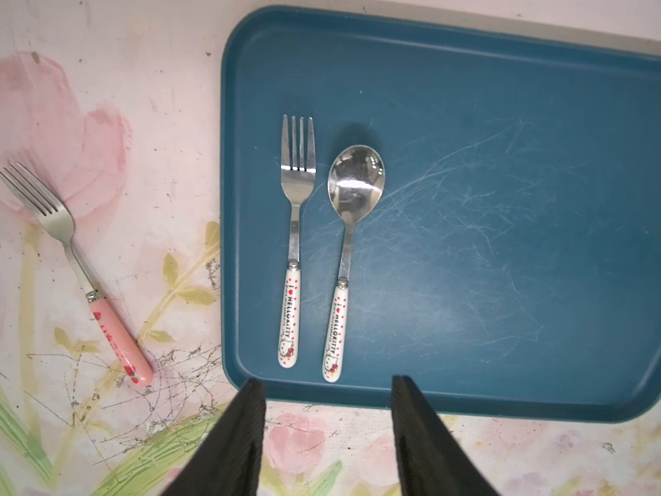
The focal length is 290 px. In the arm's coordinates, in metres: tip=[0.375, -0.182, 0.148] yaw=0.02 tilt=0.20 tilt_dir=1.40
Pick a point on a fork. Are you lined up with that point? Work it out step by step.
Fork: pixel (44, 205)
Where the gripper would land: (323, 253)
Gap right in the image ≈ -0.197 m
Gap up in the image ≈ 0.036 m
Image right, in the arm's axes = (cos(yaw), sin(yaw)) = (cos(0.02), sin(0.02)) = (1.000, 0.020)
Image up, in the arm's axes = (-sin(yaw), cos(yaw)) = (-0.020, 1.000)
Move = gap right × image right + gap up × image up = -0.197 × (1.000, 0.020) + 0.036 × (-0.020, 1.000) = (-0.198, 0.032) m
Goal = tip + move = (0.375, -0.182) + (-0.198, 0.032) = (0.177, -0.150) m
Length of the move = √((-0.198)² + 0.032²) = 0.201 m
Lined up (within 0.02 m)? 0.201 ≥ 0.02, so no
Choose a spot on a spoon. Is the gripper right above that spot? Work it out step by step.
Spoon: pixel (357, 171)
Where the gripper would land: (323, 253)
Gap right in the image ≈ 0.023 m
Gap up in the image ≈ 0.059 m
Image right, in the arm's axes = (cos(yaw), sin(yaw)) = (cos(0.02), sin(0.02)) = (1.000, 0.020)
Image up, in the arm's axes = (-sin(yaw), cos(yaw)) = (-0.020, 1.000)
Move = gap right × image right + gap up × image up = 0.023 × (1.000, 0.020) + 0.059 × (-0.020, 1.000) = (0.022, 0.059) m
Goal = tip + move = (0.375, -0.182) + (0.022, 0.059) = (0.397, -0.123) m
Length of the move = √(0.022² + 0.059²) = 0.063 m
Lined up (within 0.02 m)? 0.063 ≥ 0.02, so no
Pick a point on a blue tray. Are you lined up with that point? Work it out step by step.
Blue tray: pixel (549, 241)
Where the gripper would land: (323, 253)
Gap right in the image ≈ 0.167 m
Gap up in the image ≈ 0.008 m
Image right, in the arm's axes = (cos(yaw), sin(yaw)) = (cos(0.02), sin(0.02)) = (1.000, 0.020)
Image up, in the arm's axes = (-sin(yaw), cos(yaw)) = (-0.020, 1.000)
Move = gap right × image right + gap up × image up = 0.167 × (1.000, 0.020) + 0.008 × (-0.020, 1.000) = (0.167, 0.011) m
Goal = tip + move = (0.375, -0.182) + (0.167, 0.011) = (0.542, -0.171) m
Length of the move = √(0.167² + 0.011²) = 0.167 m
Lined up (within 0.02 m)? 0.167 ≥ 0.02, so no
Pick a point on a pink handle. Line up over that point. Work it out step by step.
Pink handle: pixel (120, 339)
Where the gripper would land: (323, 253)
Gap right in the image ≈ -0.161 m
Gap up in the image ≈ -0.065 m
Image right, in the arm's axes = (cos(yaw), sin(yaw)) = (cos(0.02), sin(0.02)) = (1.000, 0.020)
Image up, in the arm's axes = (-sin(yaw), cos(yaw)) = (-0.020, 1.000)
Move = gap right × image right + gap up × image up = -0.161 × (1.000, 0.020) + (-0.065) × (-0.020, 1.000) = (-0.160, -0.068) m
Goal = tip + move = (0.375, -0.182) + (-0.160, -0.068) = (0.215, -0.250) m
Length of the move = √((-0.160)² + (-0.068)²) = 0.174 m
Lined up already (within 0.02 m)? 0.174 ≥ 0.02, so no
